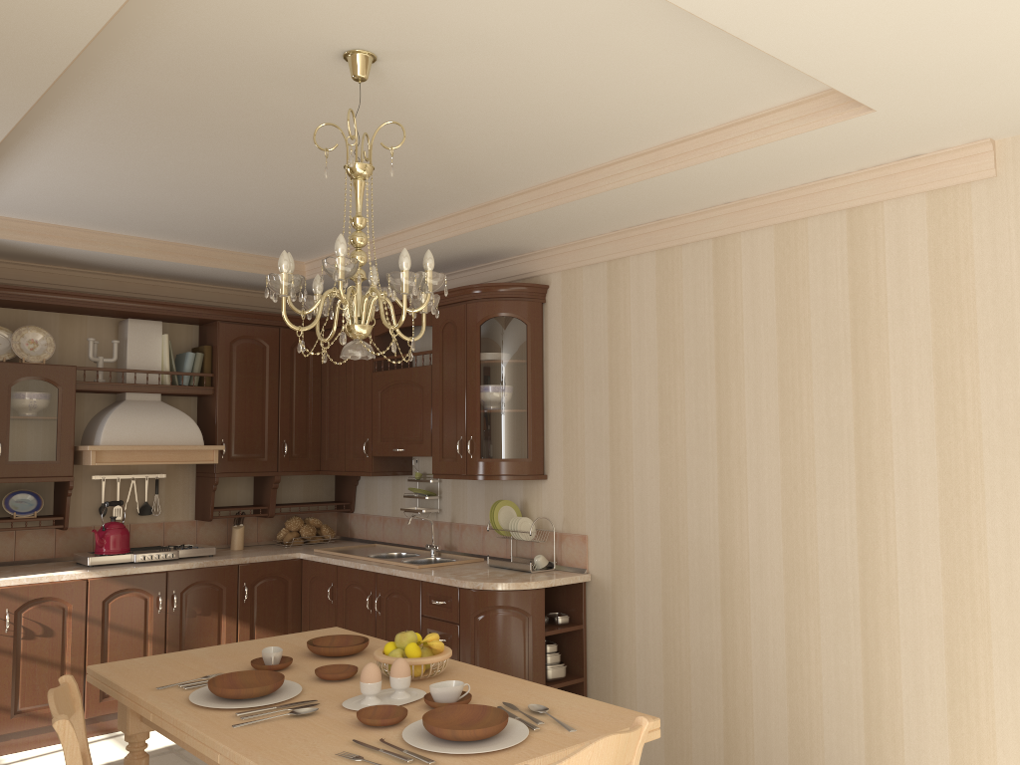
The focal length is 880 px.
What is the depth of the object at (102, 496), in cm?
511.4
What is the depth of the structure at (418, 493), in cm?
533.8
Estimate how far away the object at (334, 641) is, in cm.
293.0
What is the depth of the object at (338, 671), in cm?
261.5
